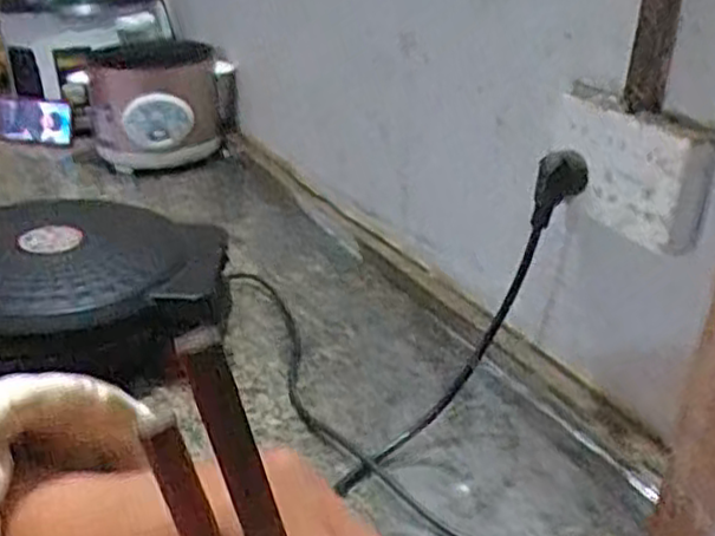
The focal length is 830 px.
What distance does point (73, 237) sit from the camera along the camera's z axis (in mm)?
712

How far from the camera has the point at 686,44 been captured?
0.50m

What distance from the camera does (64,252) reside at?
2.312 ft

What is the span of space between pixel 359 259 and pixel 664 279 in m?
0.39

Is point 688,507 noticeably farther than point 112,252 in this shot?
No

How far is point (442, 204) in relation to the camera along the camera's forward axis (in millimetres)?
801

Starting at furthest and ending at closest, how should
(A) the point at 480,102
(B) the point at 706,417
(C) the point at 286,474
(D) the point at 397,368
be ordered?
(D) the point at 397,368, (A) the point at 480,102, (B) the point at 706,417, (C) the point at 286,474

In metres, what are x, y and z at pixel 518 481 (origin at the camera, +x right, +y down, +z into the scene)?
(0.121, 0.160, 0.632)

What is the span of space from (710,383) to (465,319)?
337 millimetres

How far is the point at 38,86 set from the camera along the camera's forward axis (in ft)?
3.22

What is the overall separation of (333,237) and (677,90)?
0.48 metres

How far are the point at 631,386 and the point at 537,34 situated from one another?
264mm

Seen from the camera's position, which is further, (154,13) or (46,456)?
(154,13)

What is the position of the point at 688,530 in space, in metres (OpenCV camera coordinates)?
(0.196, 0.156, 0.505)

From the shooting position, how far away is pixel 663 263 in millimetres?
551

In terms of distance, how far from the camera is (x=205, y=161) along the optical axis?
3.489 feet

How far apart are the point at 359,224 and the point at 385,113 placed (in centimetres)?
14.7

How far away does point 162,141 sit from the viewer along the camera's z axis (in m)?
0.99

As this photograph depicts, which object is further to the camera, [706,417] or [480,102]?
[480,102]

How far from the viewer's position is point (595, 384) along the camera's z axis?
2.153ft

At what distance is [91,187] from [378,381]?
48.7 cm

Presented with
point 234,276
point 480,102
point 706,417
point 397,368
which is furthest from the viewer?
point 234,276

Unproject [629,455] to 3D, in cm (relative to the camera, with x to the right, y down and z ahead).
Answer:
(20.2, 14.0, 63.0)
